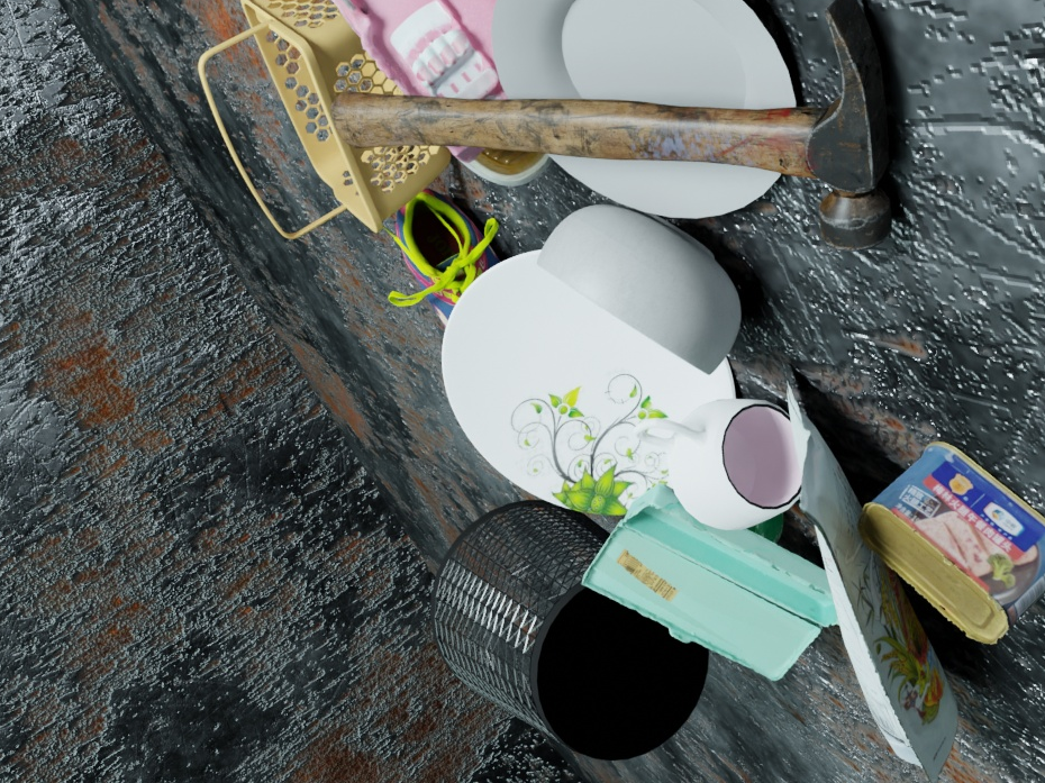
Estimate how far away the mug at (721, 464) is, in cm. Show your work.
Opposite edges: (639, 436), (796, 436)
Physical size ≈ 10.7 cm
Size in pixels = 796 − 639 = 157 px
Focal length ≈ 1030 px
Distance = focal length × physical size / size in pixels = 1030 × 10.7 / 157 = 70.2 cm
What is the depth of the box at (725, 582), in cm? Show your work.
Opposite edges: (611, 532), (816, 637)
Physical size ≈ 17.8 cm
Size in pixels = √((816 − 611)² + (637 − 532)²) = 230 px
Distance = focal length × physical size / size in pixels = 1030 × 17.8 / 230 = 79.7 cm
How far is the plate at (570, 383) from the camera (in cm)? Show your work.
Opposite edges: (443, 335), (666, 468)
Physical size ≈ 19.7 cm
Size in pixels = √((666 − 443)² + (468 − 335)²) = 260 px
Distance = focal length × physical size / size in pixels = 1030 × 19.7 / 260 = 78.0 cm
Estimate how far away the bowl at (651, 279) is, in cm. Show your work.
Opposite edges: (561, 221), (738, 331)
Physical size ≈ 13.0 cm
Size in pixels = √((738 − 561)² + (331 − 221)²) = 208 px
Distance = focal length × physical size / size in pixels = 1030 × 13.0 / 208 = 64.4 cm
